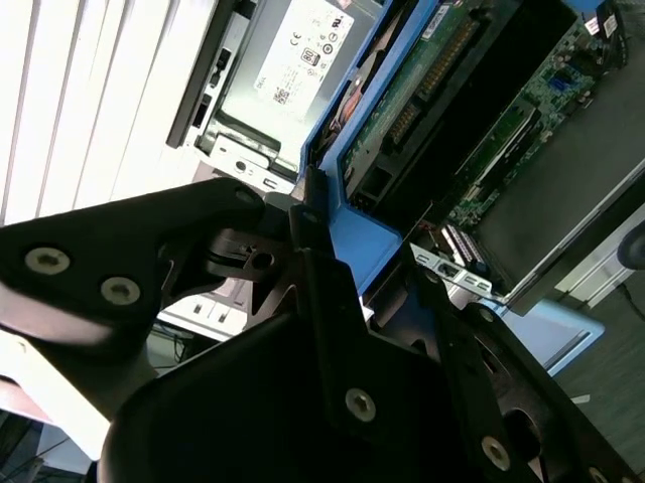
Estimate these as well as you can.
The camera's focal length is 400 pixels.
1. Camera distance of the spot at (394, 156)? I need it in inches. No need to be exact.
Around 5 in
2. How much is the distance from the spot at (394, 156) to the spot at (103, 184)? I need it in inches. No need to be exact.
Around 19 in
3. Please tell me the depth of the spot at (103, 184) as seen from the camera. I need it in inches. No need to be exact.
Around 20 in
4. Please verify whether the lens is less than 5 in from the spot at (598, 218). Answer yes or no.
No
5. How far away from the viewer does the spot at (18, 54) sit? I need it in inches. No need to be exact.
Around 16 in
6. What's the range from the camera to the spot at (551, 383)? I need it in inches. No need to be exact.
Around 4 in
